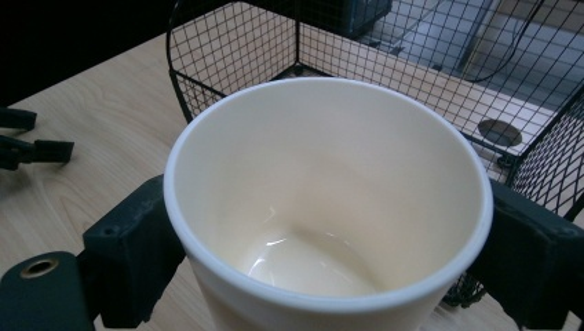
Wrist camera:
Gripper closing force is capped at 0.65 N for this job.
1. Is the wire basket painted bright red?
No, the wire basket is black.
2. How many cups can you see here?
There is one cup.
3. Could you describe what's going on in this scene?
A plain, pale container is held between two dark gripper fingers above a light wood-look surface. Behind it stands a black wire mesh basket, and another dark gripper-like part shows at the left edge.
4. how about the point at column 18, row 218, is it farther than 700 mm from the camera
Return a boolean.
false
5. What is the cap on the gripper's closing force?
0.65 N
